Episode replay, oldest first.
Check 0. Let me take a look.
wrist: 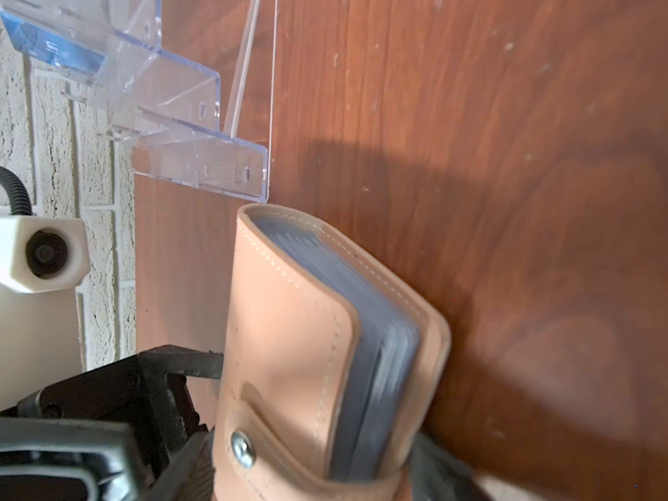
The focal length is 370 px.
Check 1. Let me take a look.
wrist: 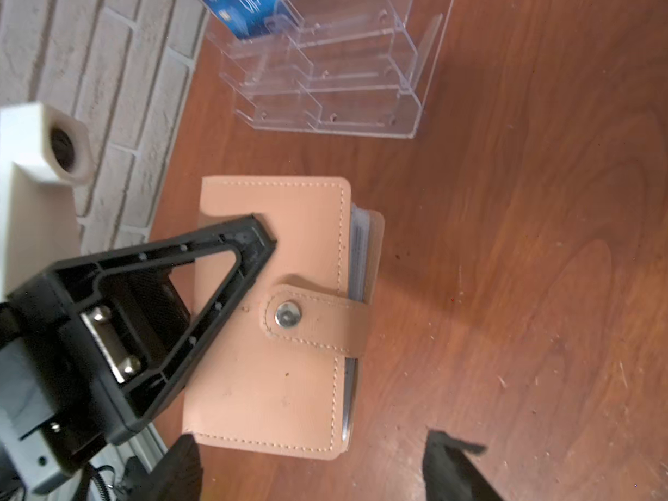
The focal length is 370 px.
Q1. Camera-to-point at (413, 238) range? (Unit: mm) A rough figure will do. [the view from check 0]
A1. 94

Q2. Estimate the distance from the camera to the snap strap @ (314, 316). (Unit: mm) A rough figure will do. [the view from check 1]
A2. 149

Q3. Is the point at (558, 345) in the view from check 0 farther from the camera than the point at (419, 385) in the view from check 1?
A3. no

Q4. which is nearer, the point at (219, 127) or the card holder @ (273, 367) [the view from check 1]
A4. card holder @ (273, 367)

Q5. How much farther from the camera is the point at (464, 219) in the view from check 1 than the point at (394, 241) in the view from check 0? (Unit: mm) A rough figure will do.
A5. 136

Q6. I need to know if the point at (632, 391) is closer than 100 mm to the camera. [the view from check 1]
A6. no

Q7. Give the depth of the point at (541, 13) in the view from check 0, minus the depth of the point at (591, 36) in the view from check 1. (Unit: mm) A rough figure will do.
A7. -137

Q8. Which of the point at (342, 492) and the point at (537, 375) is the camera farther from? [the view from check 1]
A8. point at (342, 492)

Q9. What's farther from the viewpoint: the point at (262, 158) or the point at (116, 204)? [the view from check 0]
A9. point at (116, 204)

